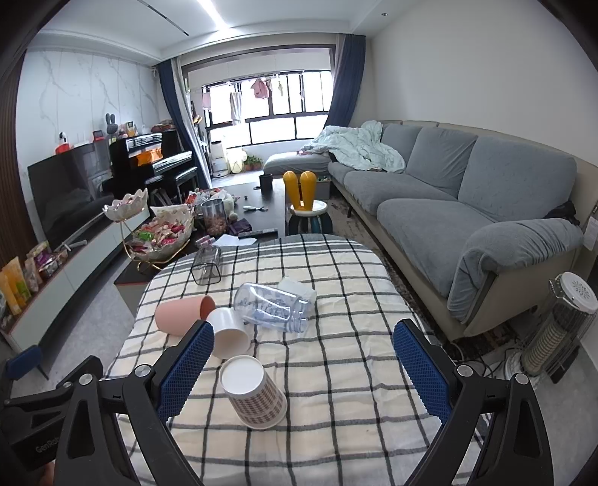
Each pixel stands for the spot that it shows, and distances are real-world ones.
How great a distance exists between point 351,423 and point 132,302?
879mm

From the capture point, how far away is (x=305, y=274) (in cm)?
51.0

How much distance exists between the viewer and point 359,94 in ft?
9.388

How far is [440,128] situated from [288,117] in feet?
11.866

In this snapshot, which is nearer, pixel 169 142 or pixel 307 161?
pixel 307 161

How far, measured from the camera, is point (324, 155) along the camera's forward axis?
8.289ft

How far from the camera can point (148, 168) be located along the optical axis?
6.442 ft

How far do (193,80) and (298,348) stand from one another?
4.599 m

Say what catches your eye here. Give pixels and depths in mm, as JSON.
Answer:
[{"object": "patterned paper cup", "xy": [255, 392], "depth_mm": 194}]

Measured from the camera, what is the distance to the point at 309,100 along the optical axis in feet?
13.760

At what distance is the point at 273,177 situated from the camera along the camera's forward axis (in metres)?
2.549

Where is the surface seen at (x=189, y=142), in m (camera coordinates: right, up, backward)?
(-1.635, 1.533, -2.993)

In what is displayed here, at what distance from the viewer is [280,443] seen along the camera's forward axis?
0.667 ft

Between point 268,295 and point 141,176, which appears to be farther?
point 141,176

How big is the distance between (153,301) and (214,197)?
0.815 m

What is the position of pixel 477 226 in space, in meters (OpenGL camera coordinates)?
(0.806, 0.090, -0.822)

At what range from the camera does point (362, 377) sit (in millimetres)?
281
